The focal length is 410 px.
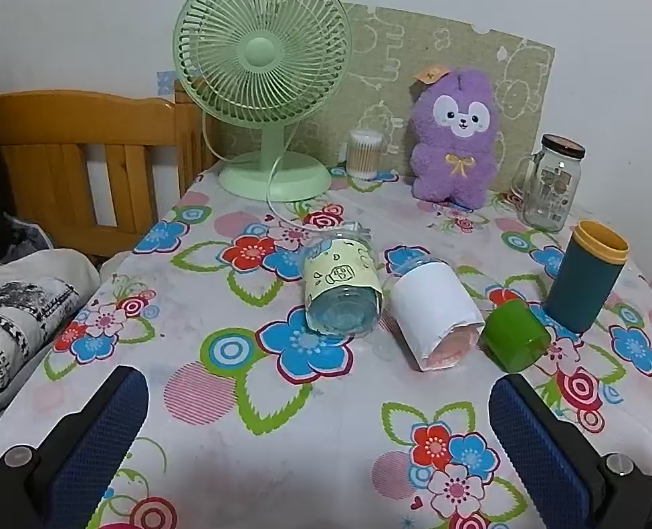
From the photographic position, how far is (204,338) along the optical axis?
1.117 feet

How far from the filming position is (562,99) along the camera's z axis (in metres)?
0.596

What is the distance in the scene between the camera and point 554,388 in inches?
12.54

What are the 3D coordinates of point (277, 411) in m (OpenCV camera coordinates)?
(-0.035, 0.108, 0.287)

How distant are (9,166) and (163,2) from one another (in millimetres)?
528

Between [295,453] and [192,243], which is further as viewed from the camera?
[192,243]

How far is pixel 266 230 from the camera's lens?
50.1 centimetres

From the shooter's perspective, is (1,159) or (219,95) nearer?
(219,95)

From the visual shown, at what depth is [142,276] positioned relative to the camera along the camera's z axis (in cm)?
40.1

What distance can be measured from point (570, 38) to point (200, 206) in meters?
0.666

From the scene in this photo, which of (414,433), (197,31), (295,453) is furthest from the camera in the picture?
(197,31)

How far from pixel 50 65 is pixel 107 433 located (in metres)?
0.867

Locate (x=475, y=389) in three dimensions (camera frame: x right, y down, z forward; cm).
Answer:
(12.4, 10.5, 31.7)

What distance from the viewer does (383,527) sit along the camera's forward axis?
0.709ft

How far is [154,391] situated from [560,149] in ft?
1.938

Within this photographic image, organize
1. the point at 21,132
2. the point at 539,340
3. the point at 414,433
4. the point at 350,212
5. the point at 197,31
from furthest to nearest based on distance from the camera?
the point at 21,132 → the point at 350,212 → the point at 197,31 → the point at 539,340 → the point at 414,433

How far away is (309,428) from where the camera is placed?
0.278m

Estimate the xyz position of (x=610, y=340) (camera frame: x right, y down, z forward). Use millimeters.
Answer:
(318, 87, 374)

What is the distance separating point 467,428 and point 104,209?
2.652ft

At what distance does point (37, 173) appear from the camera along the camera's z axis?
0.727 meters

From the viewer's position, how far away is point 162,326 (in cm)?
34.5

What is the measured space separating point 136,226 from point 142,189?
92 mm

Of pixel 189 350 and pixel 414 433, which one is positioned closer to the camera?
pixel 414 433
